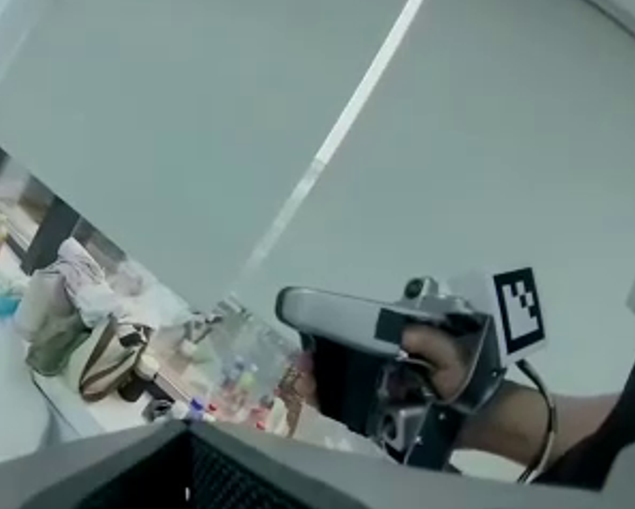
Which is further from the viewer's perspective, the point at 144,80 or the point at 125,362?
the point at 144,80

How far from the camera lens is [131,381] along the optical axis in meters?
0.870

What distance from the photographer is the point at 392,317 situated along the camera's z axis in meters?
0.201

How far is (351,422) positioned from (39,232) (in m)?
1.385

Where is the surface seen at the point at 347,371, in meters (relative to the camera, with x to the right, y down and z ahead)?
(0.024, 0.082, 0.234)

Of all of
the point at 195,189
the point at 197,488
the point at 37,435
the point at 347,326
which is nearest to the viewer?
the point at 197,488

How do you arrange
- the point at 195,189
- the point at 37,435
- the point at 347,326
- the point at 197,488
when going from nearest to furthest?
1. the point at 197,488
2. the point at 347,326
3. the point at 37,435
4. the point at 195,189

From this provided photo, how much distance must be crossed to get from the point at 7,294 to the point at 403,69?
4.963ft

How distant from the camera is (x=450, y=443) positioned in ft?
0.733

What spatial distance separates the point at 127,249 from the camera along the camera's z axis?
94.5cm

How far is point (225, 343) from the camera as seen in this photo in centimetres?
138.1

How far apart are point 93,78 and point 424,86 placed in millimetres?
1244

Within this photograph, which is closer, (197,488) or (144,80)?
(197,488)

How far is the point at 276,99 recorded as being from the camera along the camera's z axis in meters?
0.980

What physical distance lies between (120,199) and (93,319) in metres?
0.451

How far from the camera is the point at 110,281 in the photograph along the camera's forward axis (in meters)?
1.217

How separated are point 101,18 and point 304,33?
3.153 ft

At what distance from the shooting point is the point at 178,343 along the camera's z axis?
1232 mm

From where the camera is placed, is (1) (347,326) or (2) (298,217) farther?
(2) (298,217)

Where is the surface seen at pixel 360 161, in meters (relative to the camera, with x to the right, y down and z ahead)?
(0.130, -0.265, 0.962)

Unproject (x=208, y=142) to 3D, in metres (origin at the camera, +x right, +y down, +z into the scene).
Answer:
(-0.331, -0.369, 0.972)

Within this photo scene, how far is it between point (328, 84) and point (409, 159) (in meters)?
0.334

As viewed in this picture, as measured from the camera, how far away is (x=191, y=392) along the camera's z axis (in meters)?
1.187
